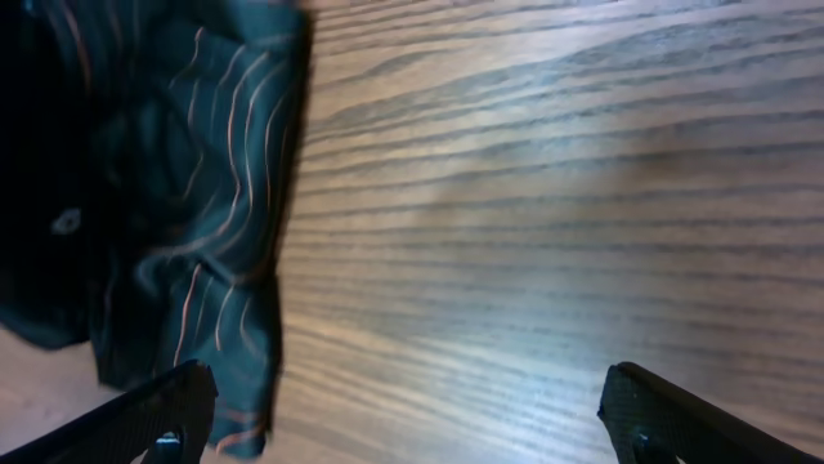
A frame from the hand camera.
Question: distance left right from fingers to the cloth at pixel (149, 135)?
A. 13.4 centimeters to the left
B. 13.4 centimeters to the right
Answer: A

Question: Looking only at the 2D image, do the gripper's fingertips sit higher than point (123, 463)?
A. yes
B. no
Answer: A

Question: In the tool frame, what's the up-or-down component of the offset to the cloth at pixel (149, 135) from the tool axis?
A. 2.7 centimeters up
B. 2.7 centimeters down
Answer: A

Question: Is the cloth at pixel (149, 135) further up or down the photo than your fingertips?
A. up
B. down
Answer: A

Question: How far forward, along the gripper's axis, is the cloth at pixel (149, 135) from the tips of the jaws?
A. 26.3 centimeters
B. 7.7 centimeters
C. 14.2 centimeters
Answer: C

